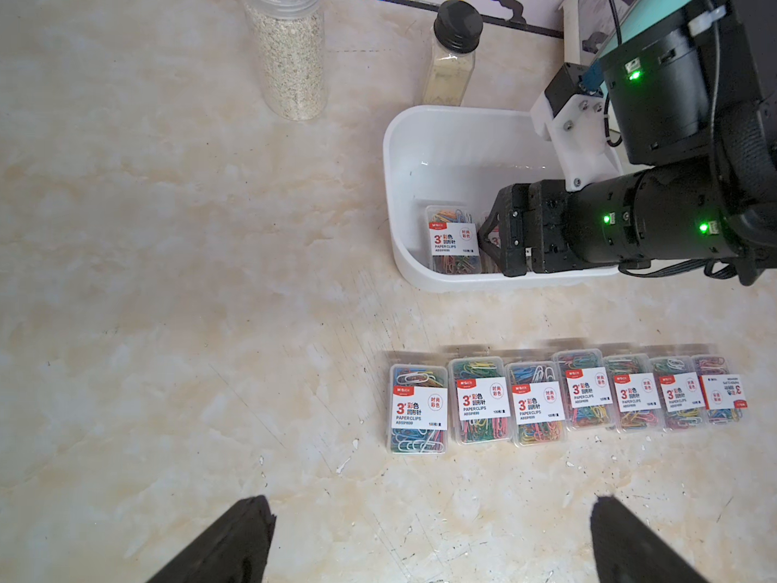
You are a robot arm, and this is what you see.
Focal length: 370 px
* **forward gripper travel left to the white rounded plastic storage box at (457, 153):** 354 millimetres
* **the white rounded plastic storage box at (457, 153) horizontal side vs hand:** Right
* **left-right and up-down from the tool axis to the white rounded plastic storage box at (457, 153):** 38 millimetres to the right, then 56 millimetres up
